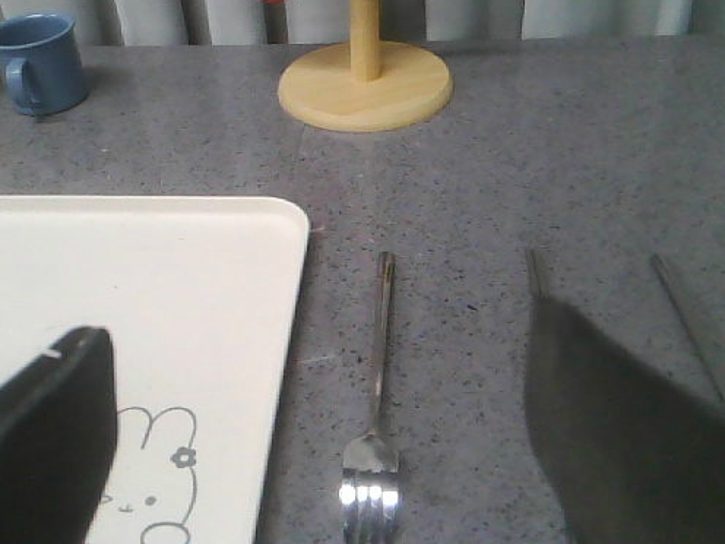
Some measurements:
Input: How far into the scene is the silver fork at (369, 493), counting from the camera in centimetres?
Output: About 31.0 cm
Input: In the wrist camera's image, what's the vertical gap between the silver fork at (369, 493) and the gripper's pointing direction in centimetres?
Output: Down: 16.5 cm
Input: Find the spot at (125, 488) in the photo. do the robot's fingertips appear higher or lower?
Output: Higher
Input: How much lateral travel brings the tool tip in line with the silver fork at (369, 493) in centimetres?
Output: Right: 2.1 cm
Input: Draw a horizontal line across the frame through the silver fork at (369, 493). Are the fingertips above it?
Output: Yes
